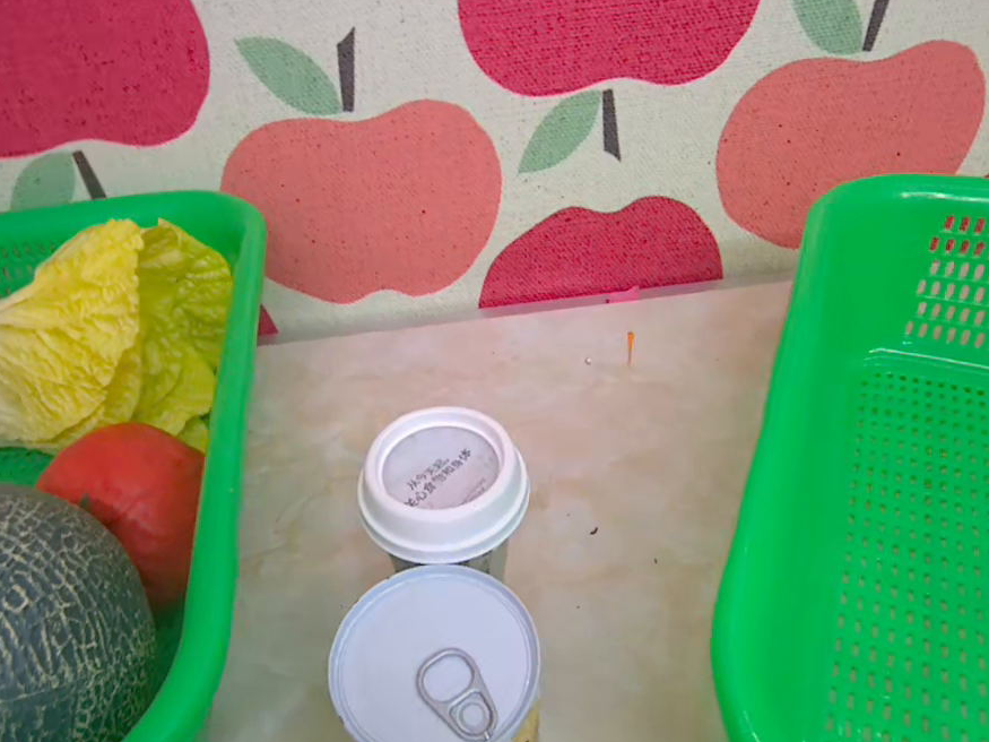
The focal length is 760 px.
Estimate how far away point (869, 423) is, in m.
0.418
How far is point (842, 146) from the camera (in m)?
0.521
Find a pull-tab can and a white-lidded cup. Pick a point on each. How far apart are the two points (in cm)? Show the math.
Pull-tab can: at (437, 707), depth ≈ 25.4 cm
White-lidded cup: at (442, 484), depth ≈ 31.0 cm
Gap in the image plane ≈ 6.4 cm
Depth gap = 31.0 - 25.4 = 5.6 cm
Distance = sqrt(gap in the image plane^2 + depth gap^2) = sqrt(6.4^2 + 5.6^2) = 8.5 cm
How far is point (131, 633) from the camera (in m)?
0.268
